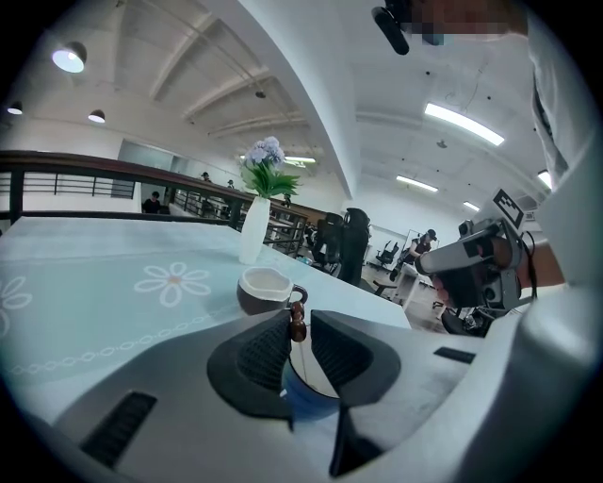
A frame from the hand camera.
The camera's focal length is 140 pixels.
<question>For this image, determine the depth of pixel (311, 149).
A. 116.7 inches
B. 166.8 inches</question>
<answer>B.</answer>
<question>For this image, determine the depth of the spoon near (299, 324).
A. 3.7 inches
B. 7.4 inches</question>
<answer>A.</answer>
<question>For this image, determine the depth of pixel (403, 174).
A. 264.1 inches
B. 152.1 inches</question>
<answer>B.</answer>
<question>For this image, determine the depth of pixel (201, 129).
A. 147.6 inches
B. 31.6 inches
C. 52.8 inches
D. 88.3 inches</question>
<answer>A.</answer>
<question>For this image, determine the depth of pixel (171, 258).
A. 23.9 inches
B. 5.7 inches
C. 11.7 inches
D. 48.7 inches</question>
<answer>C.</answer>
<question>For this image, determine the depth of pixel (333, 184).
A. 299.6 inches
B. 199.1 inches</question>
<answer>B.</answer>
